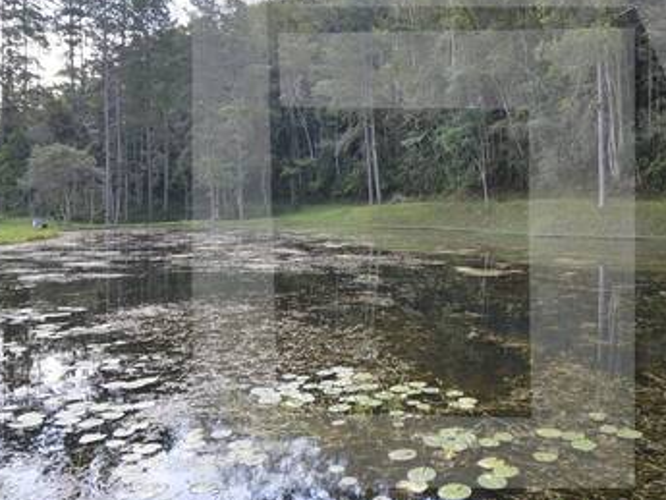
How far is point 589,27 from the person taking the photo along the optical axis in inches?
652

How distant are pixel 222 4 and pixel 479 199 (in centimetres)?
2185

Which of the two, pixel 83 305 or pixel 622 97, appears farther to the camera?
pixel 622 97

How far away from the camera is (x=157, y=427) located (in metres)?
3.66

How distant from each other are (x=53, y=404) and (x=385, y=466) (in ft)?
7.51

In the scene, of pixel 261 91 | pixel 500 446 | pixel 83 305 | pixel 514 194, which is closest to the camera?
pixel 500 446

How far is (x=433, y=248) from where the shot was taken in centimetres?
1495

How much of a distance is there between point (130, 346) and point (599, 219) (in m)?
15.3

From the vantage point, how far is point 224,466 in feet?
10.2

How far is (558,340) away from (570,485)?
107 inches

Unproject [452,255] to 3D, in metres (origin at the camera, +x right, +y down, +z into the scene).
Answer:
(2.69, 0.12, 12.88)

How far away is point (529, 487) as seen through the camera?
8.55 ft

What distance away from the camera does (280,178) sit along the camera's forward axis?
39.0m

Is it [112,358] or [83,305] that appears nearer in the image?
[112,358]

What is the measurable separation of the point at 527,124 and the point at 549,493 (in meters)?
21.1

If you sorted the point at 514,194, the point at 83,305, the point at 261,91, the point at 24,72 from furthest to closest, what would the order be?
the point at 24,72
the point at 261,91
the point at 514,194
the point at 83,305

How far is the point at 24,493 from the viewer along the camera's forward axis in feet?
9.61

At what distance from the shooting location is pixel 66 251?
16244 millimetres

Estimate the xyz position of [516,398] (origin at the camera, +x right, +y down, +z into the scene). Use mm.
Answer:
(1198, 960, 3755)

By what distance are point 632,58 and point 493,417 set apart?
19206 millimetres

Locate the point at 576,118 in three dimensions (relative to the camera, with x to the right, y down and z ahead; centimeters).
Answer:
(914, -493, 2089)

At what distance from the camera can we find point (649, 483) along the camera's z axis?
2.52 metres

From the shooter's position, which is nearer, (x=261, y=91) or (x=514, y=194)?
(x=514, y=194)
